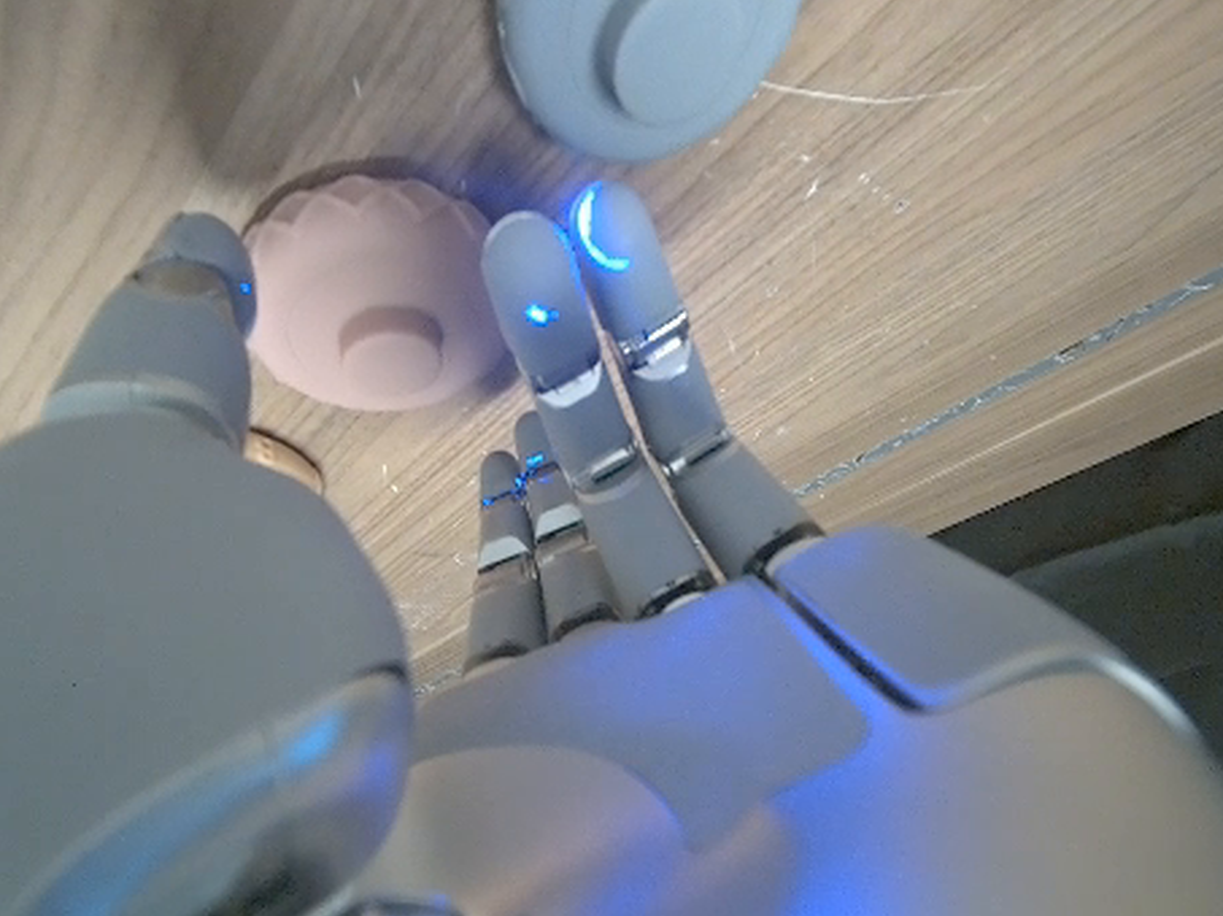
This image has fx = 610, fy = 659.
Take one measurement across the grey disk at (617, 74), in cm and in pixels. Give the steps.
Real size ≈ 5.3 cm
Opposite edges: (506, 74), (765, 74)
Size in the image = 765 - 506 = 259 px
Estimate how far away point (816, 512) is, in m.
0.426
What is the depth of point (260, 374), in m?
0.190
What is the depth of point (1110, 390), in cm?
36.7
